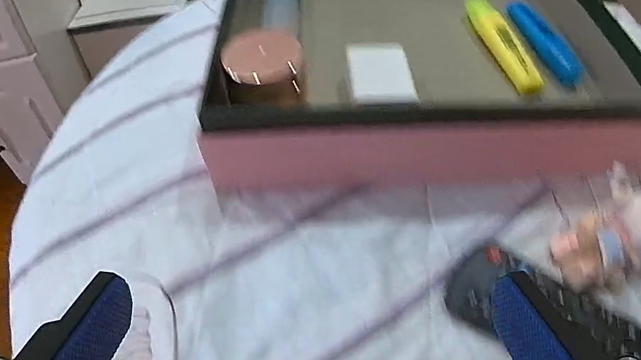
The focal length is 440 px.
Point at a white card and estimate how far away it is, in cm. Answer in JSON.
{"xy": [381, 73], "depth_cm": 26.0}
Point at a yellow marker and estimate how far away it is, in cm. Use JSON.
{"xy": [502, 44], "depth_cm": 29.2}
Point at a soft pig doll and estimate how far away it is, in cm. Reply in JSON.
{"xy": [610, 242], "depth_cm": 18.0}
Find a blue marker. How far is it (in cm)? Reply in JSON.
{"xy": [545, 44], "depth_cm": 29.3}
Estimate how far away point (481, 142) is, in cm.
21.2
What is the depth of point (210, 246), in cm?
21.5
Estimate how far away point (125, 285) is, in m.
0.10
